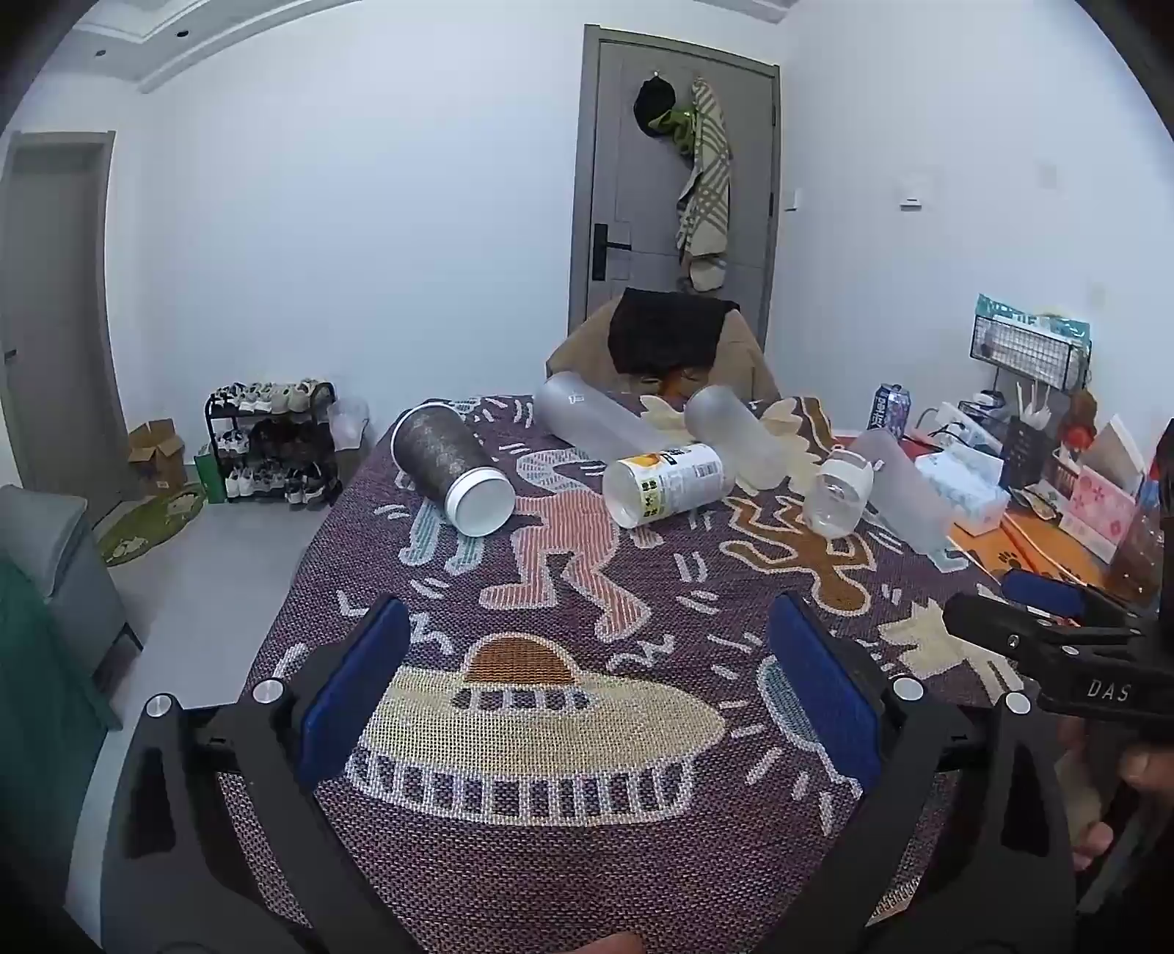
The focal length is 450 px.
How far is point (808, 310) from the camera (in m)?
1.541
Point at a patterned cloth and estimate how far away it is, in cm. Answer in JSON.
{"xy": [588, 845], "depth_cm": 16.0}
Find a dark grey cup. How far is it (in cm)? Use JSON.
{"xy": [453, 468], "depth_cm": 37.5}
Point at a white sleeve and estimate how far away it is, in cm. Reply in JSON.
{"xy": [841, 492], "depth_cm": 38.4}
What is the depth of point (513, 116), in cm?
135.9
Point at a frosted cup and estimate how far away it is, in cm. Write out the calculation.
Position in the image: (595, 419)
Endpoints: (581, 450), (614, 401)
Span in pixels = sqrt((614 - 581)**2 + (450 - 401)**2) = 59 px
Actual span ~ 7.0 cm
Depth = focal length * actual span / span in pixels = 450 * 7.0 / 59 = 53.4 cm
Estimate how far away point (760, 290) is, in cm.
180.4
